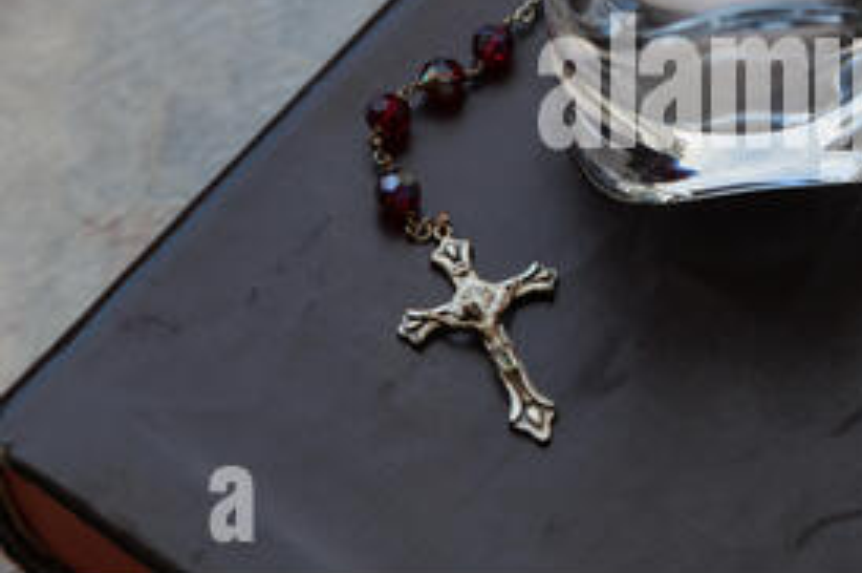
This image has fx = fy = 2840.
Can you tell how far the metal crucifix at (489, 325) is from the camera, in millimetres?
about 447 millimetres
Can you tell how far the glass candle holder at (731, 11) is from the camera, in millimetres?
about 413 millimetres
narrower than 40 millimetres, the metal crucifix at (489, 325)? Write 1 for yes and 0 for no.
1
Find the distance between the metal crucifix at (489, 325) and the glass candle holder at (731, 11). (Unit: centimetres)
about 7 centimetres
